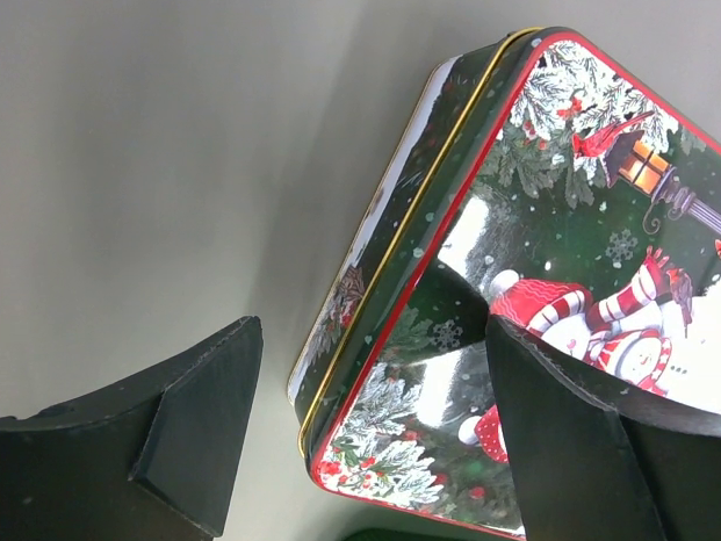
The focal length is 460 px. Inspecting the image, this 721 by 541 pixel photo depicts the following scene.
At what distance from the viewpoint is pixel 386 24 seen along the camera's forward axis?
180mm

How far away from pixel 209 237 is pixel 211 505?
10.3cm

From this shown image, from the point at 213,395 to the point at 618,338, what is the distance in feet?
0.47

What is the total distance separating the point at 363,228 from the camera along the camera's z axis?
182 millimetres

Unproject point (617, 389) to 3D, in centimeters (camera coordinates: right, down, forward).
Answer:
(4.9, 2.3, 8.5)

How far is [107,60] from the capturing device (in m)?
0.15

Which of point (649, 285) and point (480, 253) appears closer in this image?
point (480, 253)

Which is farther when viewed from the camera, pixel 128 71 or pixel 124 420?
pixel 128 71

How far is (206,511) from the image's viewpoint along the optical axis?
0.337ft

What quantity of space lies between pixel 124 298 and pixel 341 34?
133 millimetres

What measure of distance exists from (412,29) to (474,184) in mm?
89

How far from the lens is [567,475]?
86 mm

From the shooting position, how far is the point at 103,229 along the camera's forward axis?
0.549ft

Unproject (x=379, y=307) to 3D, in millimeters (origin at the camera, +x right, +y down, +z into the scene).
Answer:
(6, 11, 141)

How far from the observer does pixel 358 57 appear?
18.0 cm

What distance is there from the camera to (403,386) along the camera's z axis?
0.15 m

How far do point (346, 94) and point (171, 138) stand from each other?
69 mm

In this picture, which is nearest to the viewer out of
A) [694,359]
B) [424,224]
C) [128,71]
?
[424,224]

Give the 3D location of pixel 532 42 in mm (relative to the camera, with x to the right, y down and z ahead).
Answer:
(49, -65, 127)

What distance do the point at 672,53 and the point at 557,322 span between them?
17.5 centimetres

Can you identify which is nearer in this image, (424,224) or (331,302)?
(424,224)

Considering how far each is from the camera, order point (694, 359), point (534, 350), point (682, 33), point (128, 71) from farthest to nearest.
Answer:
1. point (682, 33)
2. point (694, 359)
3. point (128, 71)
4. point (534, 350)

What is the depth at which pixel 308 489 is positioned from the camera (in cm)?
22.4
